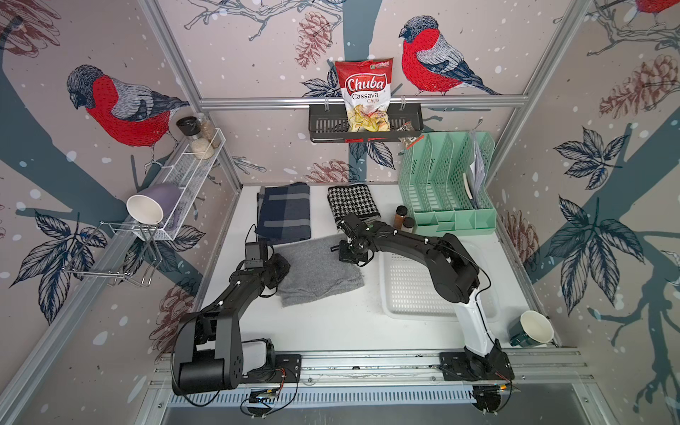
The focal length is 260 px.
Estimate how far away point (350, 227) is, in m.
0.79
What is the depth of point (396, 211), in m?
1.01
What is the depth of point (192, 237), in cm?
94.7
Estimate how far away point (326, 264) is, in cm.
91.9
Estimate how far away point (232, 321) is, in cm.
43.9
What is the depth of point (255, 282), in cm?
61.9
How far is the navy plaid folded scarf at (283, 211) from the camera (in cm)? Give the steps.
Edges: (256, 211), (310, 211)
Real span ≈ 23.2 cm
Span in pixels = 310 - 256 = 54 px
Depth = focal length · real span / span in pixels = 260 · 23.2 / 54 = 111.7 cm
